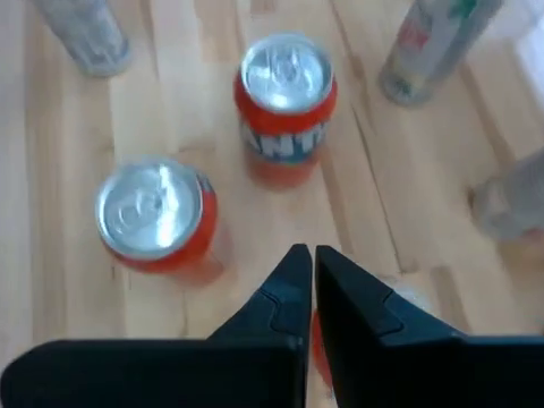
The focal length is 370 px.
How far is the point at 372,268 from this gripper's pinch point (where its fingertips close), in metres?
0.208

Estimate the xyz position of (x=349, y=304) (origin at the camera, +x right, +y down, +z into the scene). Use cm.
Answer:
(1.5, 1.9, 7.0)

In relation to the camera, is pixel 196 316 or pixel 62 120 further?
pixel 62 120

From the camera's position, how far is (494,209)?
28.4 centimetres

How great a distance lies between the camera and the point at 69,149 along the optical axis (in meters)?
0.331

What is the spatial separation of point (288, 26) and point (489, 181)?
24.4cm

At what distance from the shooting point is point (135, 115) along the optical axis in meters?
0.342

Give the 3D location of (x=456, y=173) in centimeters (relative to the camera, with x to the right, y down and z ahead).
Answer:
(16.8, -2.7, 32.7)

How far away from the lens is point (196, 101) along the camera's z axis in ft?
1.136

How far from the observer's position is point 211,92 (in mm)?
350

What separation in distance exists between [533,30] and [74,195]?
1.595 ft

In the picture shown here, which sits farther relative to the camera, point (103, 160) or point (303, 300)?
point (103, 160)

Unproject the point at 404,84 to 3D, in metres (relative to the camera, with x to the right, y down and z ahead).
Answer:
(0.117, -0.106, 0.320)

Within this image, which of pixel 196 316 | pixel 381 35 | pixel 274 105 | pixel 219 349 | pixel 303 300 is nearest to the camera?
pixel 219 349

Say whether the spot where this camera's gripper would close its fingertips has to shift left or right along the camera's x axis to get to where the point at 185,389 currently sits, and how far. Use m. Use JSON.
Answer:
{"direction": "left", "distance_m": 0.022}

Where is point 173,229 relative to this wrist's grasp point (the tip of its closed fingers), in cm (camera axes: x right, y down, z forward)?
(-6.3, -0.5, 7.7)

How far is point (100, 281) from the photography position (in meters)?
0.298

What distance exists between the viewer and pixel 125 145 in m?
0.333

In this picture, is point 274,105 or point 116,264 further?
point 116,264

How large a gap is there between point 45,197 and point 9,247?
4.8cm

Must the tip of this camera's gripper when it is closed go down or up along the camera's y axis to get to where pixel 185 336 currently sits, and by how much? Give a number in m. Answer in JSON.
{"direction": "down", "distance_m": 0.084}

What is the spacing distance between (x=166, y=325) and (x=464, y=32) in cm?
30.9

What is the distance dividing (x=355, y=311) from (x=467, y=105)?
0.351 metres

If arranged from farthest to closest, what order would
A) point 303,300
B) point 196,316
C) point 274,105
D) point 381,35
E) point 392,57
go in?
1. point 381,35
2. point 392,57
3. point 196,316
4. point 274,105
5. point 303,300

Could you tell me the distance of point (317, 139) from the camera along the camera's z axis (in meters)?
0.243

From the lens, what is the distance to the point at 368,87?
35.4 cm
